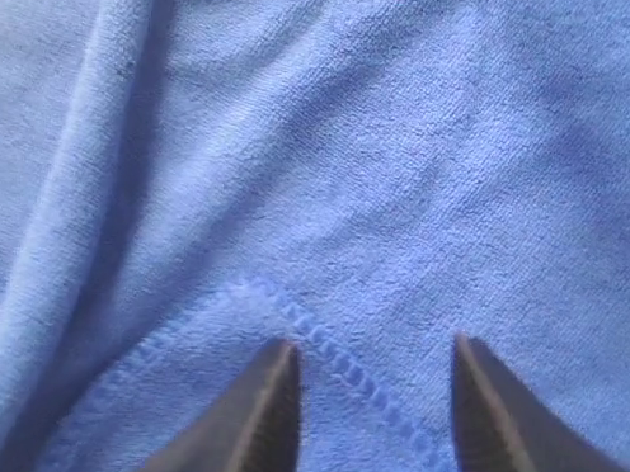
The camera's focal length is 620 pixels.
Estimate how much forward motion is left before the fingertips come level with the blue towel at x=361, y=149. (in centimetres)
7.6
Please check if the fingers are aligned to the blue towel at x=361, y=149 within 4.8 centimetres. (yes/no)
yes
